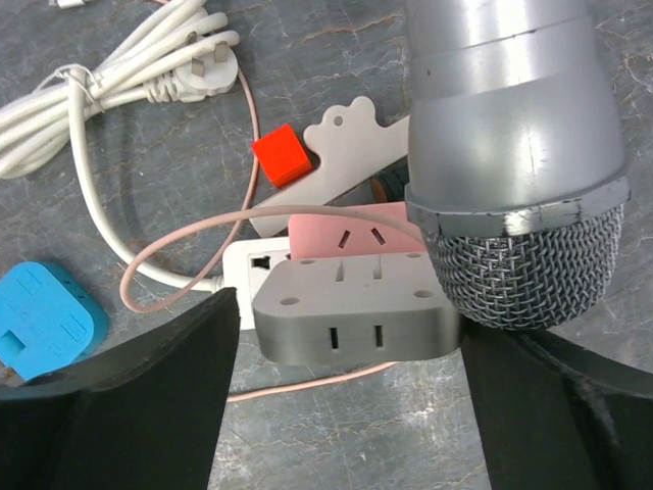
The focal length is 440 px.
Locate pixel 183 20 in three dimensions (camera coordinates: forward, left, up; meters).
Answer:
(0.250, 0.080, 0.125)

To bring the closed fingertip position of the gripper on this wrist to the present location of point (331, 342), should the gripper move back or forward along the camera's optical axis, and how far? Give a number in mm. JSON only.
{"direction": "back", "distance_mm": 30}

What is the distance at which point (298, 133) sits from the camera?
27.6cm

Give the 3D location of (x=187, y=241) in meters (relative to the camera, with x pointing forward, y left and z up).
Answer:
(0.279, 0.086, 0.002)

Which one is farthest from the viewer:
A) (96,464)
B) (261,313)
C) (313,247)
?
(313,247)

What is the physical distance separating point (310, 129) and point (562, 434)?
0.212 m

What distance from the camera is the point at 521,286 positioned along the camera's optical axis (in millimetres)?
85

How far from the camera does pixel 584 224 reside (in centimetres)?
7.9

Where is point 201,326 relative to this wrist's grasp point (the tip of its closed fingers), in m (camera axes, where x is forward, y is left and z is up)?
(-0.037, 0.039, -0.003)

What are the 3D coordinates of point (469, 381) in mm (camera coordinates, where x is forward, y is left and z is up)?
(131, -43, -41)

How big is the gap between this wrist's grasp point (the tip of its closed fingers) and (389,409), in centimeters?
14.6

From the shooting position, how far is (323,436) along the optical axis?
26.8 centimetres

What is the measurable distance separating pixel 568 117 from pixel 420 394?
0.220 metres

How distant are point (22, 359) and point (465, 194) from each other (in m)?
0.283

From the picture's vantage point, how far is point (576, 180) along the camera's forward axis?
0.077 metres

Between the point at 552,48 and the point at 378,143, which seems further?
the point at 378,143

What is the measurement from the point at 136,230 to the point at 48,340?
0.262ft

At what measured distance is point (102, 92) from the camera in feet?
0.828

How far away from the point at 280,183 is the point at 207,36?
9.1 centimetres

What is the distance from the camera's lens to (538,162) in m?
0.077

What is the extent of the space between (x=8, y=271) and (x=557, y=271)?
318 mm

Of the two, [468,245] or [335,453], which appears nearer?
[468,245]

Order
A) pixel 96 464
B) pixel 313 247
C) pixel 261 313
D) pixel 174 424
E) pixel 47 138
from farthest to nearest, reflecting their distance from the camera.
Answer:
pixel 47 138 > pixel 313 247 > pixel 261 313 > pixel 174 424 > pixel 96 464

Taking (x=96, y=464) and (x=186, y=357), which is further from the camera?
(x=186, y=357)

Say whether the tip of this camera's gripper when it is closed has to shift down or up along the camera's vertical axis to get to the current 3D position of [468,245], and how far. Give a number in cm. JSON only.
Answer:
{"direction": "up", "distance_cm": 1.7}

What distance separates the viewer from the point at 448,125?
3.25 inches

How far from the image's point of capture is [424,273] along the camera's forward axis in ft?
0.456
